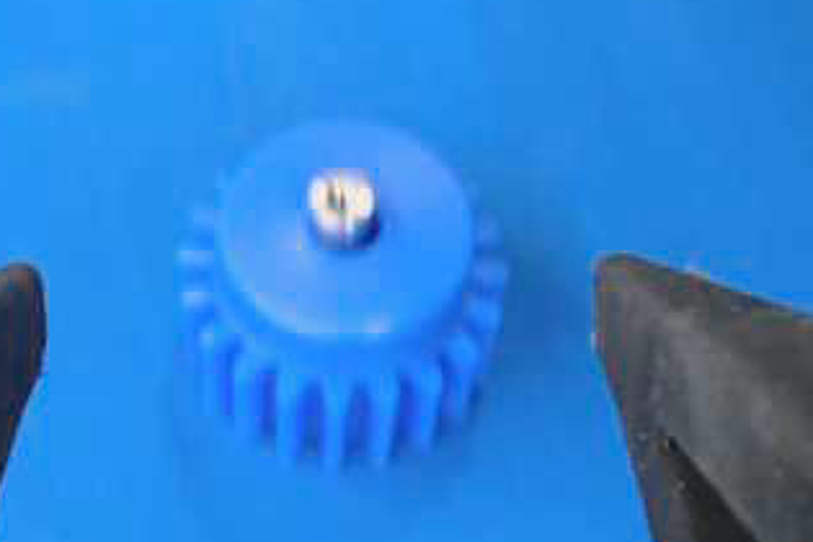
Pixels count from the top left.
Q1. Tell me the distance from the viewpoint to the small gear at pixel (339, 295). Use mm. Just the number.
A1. 305

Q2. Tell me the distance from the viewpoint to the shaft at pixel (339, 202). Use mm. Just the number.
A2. 309

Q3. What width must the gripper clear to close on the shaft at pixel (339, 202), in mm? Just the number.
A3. 13

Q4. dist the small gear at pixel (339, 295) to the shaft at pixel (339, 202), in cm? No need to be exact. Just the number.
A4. 2

